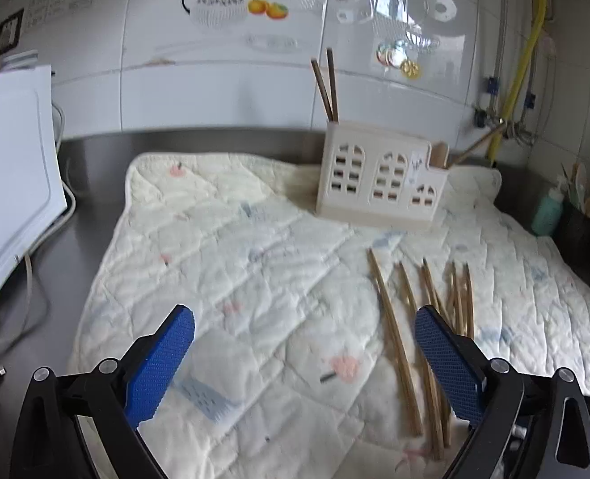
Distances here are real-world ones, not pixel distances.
The spot at <452, 91> and the spot at <77, 300> are seventy centimetres apart.
The spot at <397, 85> and the spot at <299, 422> are fifty-one centimetres apart.
The spot at <158, 187> and the spot at <329, 217> are twenty-seven centimetres apart.
In terms of distance to the camera, between the spot at <329, 217> and the spot at <77, 300> the larger belongs to the spot at <329, 217>.
Depth-wise, of the spot at <183, 446> and the spot at <158, 187>, the nearer is the spot at <183, 446>.
The spot at <299, 422> is at a depth of sixteen centimetres.
